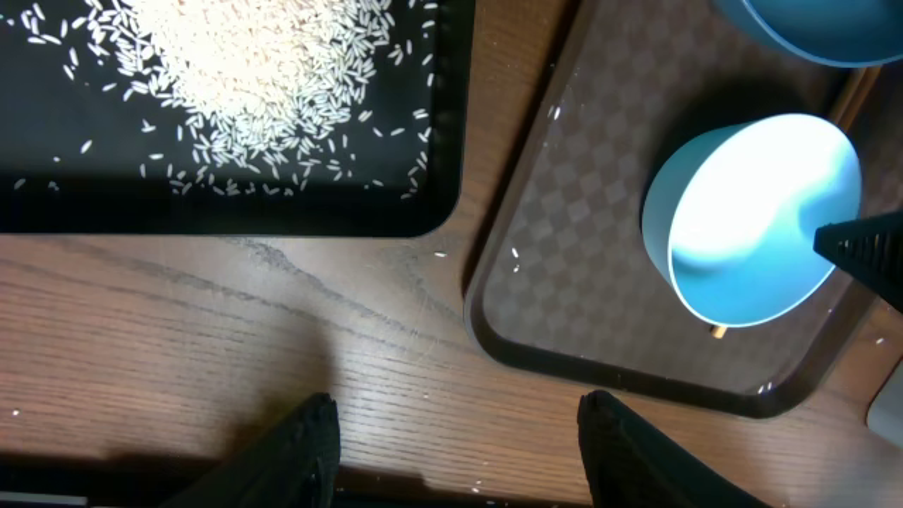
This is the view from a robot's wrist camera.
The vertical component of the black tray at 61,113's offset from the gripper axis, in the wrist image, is 4.0 cm up.
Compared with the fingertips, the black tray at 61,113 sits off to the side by 17.6 cm to the left.
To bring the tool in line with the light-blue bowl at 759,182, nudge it right.
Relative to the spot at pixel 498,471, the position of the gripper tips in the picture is higher.
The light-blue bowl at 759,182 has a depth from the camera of 27.6 cm.
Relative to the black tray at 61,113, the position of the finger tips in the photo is lower.
